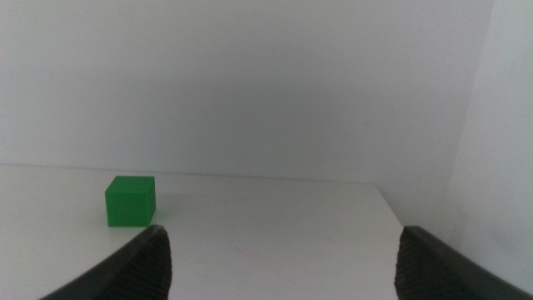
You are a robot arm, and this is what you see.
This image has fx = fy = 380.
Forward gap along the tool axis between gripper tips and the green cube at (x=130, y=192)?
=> 33.3cm
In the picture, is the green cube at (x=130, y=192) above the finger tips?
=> Yes
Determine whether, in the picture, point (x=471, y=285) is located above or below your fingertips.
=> Below
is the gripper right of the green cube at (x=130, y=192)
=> Yes
